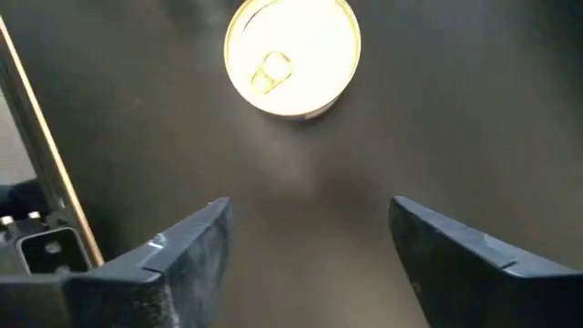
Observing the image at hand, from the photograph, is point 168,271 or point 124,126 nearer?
point 168,271

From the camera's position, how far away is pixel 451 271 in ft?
0.23

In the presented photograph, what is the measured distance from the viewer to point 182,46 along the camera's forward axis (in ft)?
0.77

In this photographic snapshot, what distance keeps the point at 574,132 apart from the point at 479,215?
0.09 meters

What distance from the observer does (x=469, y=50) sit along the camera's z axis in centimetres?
21.3

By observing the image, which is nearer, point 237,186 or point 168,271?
point 168,271

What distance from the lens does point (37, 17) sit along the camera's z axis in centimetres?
24.7

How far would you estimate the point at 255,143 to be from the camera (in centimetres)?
22.3

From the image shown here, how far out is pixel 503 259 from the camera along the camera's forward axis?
6.3cm

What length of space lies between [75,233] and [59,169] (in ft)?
0.18

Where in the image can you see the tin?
[291, 55]

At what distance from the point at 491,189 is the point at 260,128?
0.17 m

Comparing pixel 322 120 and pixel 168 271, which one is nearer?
pixel 168 271

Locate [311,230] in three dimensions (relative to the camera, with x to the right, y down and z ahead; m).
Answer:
(0.015, 0.048, 0.215)

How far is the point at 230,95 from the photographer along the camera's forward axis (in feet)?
0.75

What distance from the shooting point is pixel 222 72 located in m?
0.23

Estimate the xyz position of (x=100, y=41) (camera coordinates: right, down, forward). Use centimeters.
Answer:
(-15.6, -10.0, 24.0)

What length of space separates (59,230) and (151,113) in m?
0.11
